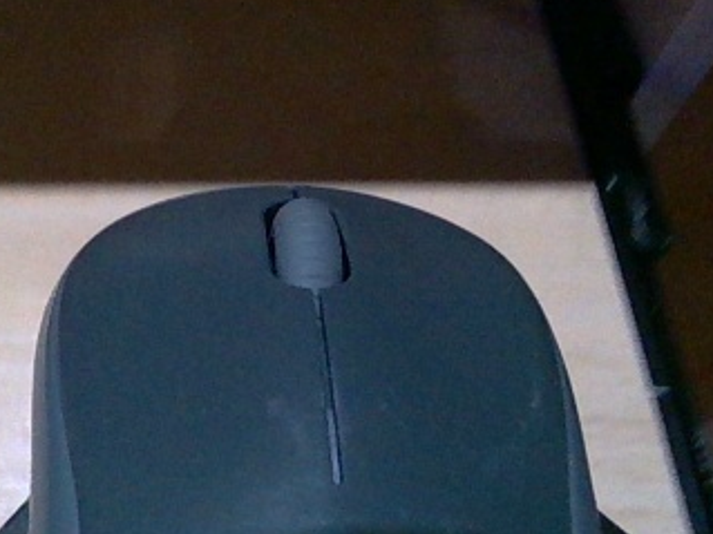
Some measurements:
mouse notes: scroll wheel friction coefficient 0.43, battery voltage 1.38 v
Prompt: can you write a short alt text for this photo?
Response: close-up of a dark computer mouse with a scroll wheel on a pale surface, with a black strip running along the right.

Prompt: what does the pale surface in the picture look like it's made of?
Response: it looks like light-coloured wood or a wood-look board.

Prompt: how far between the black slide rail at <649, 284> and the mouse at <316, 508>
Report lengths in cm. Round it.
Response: 13 centimeters

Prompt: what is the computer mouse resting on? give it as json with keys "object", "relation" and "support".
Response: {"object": "computer mouse", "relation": "on", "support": "pale wood-look surface"}

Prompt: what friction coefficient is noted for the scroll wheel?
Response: the scroll wheel's friction coefficient is noted as 0.43.

